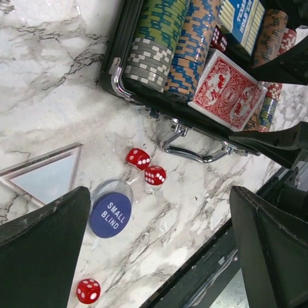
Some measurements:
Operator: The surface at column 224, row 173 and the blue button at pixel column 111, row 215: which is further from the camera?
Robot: The surface at column 224, row 173.
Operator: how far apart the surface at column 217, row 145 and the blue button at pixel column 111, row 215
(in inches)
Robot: It comes to 7.6 inches.
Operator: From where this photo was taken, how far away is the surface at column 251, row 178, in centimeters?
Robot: 50.2 centimeters, roughly.
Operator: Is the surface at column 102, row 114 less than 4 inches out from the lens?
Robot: no
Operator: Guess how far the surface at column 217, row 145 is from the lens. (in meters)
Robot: The depth is 0.399 meters.
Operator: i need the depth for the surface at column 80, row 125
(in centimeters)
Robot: Estimated at 24.8 centimeters.
